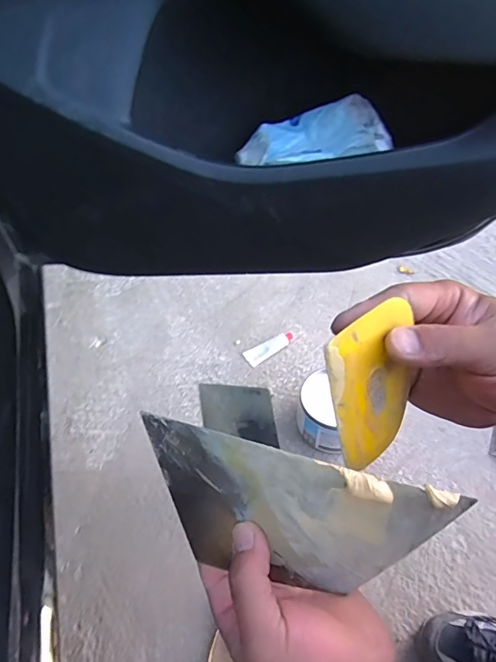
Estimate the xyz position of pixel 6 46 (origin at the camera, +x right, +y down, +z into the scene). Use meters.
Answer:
(-0.193, -0.230, 0.380)

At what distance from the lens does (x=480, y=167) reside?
41.2cm

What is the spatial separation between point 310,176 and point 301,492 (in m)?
0.30

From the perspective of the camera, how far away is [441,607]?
0.68m

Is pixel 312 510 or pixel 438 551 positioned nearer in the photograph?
pixel 312 510

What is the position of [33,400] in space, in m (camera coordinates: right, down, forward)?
(-0.280, 0.092, 0.605)

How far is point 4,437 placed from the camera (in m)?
0.53

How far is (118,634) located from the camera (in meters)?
0.67

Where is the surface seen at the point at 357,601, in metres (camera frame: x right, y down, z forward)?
(0.071, 0.172, 0.275)

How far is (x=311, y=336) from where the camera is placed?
3.562 ft

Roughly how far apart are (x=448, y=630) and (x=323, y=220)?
0.60 m

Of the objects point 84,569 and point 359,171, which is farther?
point 84,569

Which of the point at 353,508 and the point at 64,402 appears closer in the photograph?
the point at 353,508

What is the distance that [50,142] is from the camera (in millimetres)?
430

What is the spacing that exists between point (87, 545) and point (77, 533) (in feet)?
0.10

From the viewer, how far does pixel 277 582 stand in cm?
28.6

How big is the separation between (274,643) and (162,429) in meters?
0.12

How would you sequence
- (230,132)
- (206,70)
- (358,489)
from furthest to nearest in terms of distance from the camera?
(230,132), (206,70), (358,489)

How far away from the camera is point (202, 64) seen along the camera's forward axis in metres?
0.41

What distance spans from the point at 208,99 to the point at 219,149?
5.3 cm

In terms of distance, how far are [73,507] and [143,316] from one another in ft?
1.59

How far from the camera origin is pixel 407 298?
251mm

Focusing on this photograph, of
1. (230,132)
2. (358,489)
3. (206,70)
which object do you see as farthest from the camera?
(230,132)
